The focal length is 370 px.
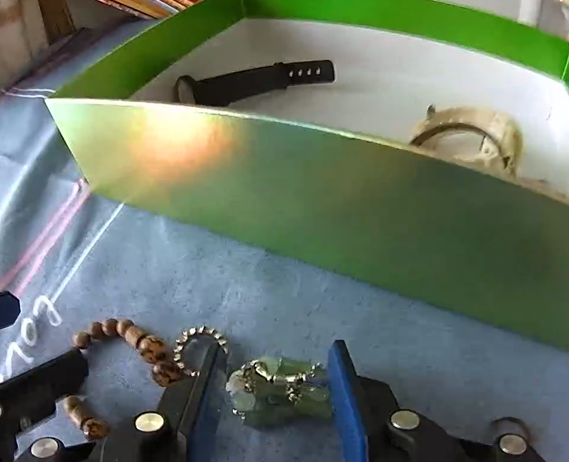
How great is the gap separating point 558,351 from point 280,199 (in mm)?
136

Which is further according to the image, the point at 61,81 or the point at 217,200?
the point at 61,81

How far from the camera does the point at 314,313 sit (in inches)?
5.73

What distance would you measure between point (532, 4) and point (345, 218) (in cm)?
42.1

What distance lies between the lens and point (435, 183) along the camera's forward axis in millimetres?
97

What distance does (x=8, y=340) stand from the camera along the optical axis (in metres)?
0.145

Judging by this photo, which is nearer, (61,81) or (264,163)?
(264,163)

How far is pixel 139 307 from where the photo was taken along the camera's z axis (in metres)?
0.154

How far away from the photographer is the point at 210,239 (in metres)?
0.175

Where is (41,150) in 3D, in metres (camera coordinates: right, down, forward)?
(-0.194, -0.069, 0.243)

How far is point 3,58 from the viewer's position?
14.40 inches

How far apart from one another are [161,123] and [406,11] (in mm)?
206

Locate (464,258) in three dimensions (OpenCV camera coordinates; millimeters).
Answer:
(61, 8, 113)

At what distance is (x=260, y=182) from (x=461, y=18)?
207mm

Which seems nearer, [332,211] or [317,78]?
[332,211]

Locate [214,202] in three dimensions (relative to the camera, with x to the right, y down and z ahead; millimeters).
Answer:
(-30, -13, 155)

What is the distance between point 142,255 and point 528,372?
0.610ft

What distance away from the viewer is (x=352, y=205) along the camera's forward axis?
119mm

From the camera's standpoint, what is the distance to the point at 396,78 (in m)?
0.259

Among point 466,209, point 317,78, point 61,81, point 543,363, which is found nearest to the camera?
point 466,209

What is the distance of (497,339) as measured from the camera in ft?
0.422

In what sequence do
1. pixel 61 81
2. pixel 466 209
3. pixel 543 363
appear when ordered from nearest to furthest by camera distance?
pixel 466 209 → pixel 543 363 → pixel 61 81

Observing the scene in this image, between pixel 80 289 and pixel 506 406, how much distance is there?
20.1 centimetres
